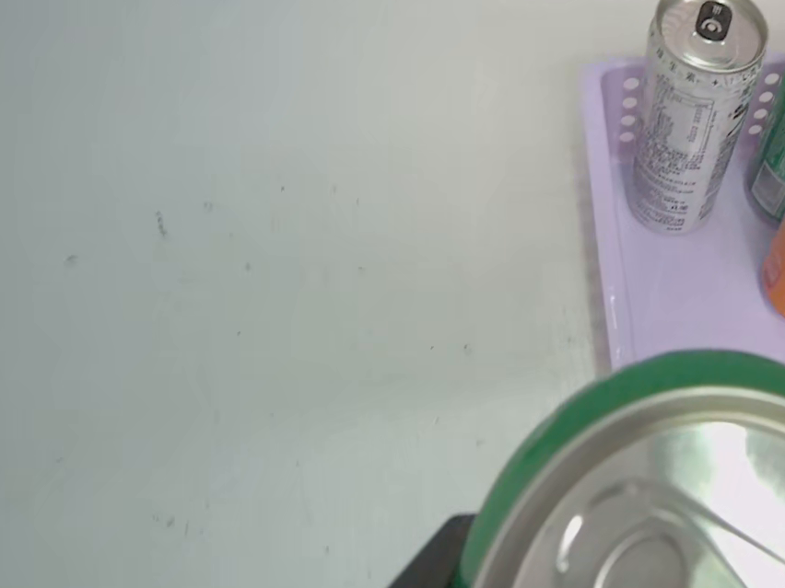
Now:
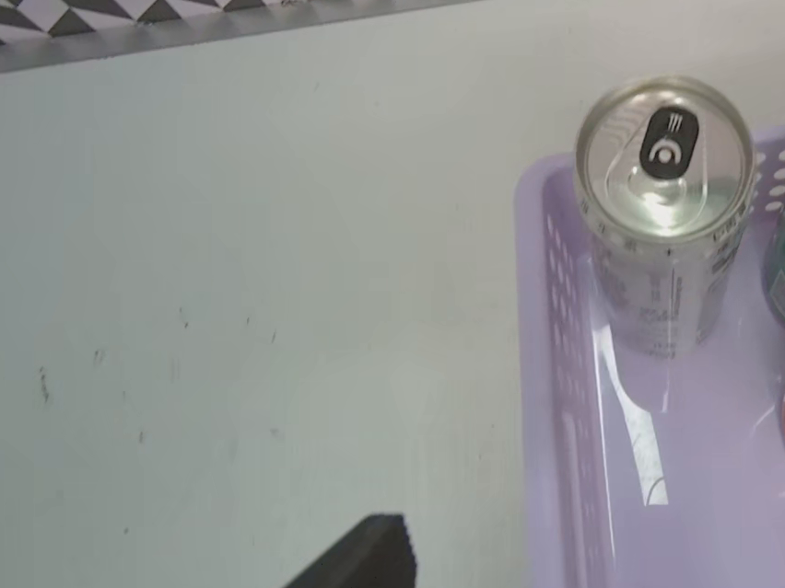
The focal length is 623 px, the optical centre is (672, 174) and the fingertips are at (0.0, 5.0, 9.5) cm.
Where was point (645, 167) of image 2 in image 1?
[699, 32]
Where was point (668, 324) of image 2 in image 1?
[692, 175]
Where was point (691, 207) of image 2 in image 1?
[728, 57]
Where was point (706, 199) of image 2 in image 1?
[736, 57]
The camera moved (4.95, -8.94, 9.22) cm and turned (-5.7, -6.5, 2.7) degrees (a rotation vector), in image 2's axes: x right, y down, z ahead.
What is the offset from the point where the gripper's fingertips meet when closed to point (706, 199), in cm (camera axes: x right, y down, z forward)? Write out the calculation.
Same point in image 1: (736, 57)
Lens distortion: small
Without the rotation = (736, 57) rotated by (5.7, 6.5, -2.7) degrees = (804, -16)
Parallax in y = -16 - 199 = -215 px
Pixels from centre = -16 - 174 = -190 px
Depth = (focal length × move down - pixels from centre × move ahead) / parallax = (623 × (-8.94) - (-190) × 9.22) / (-215) = (-5569.62 - (-1751.8)) / (-215) = -3817.82 / (-215) = 17.8 cm
Right of the camera = (x - centre x) × depth / focal length = (706 - 672) × 17.8 / 623 = 1.0 cm
Down from the camera = (y - centre y) × depth / focal length = (199 - 174) × 17.8 / 623 = 0.7 cm
From the fingertips = (right, down, depth) - fingertips = (1.0, 0.7, 17.8) - (0.0, 5.0, 9.5) = (1.0, -4.3, 8.3) cm
Between the fingers? no
